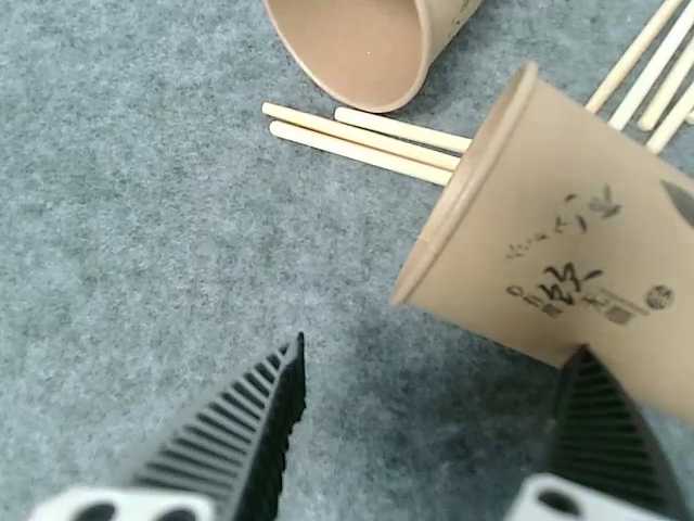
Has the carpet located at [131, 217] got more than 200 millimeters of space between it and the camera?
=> Nope
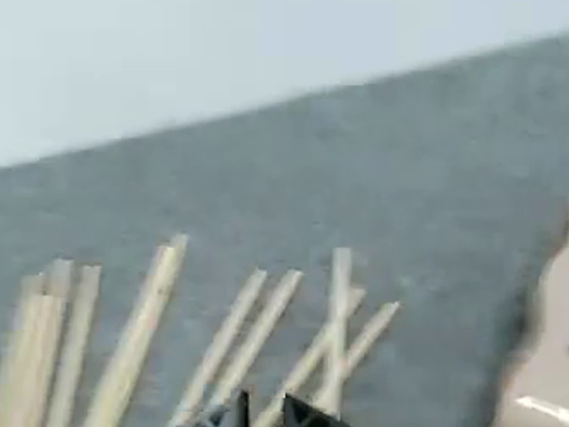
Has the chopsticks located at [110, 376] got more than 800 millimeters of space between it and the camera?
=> Nope
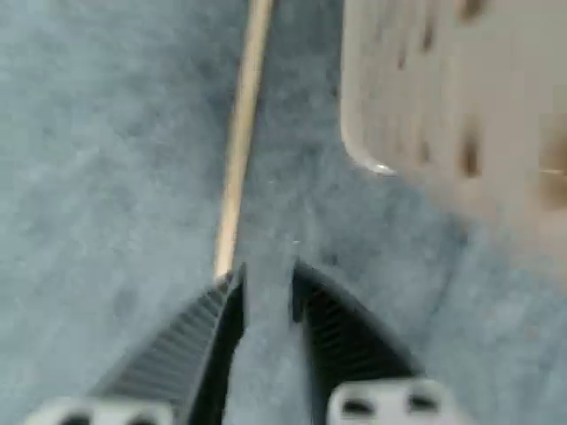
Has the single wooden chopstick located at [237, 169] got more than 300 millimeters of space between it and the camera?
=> Nope
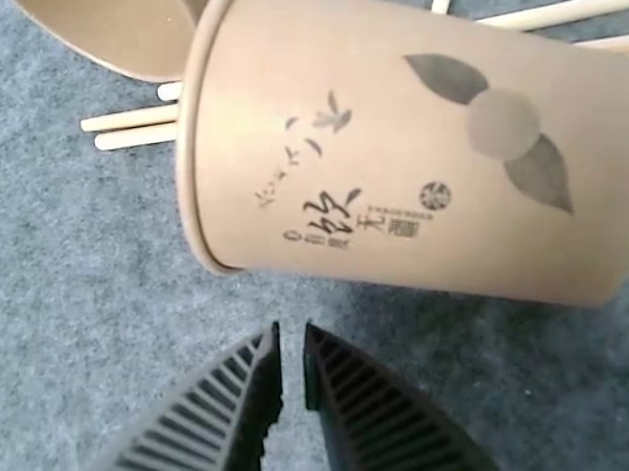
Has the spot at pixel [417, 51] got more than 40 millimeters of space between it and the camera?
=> Yep
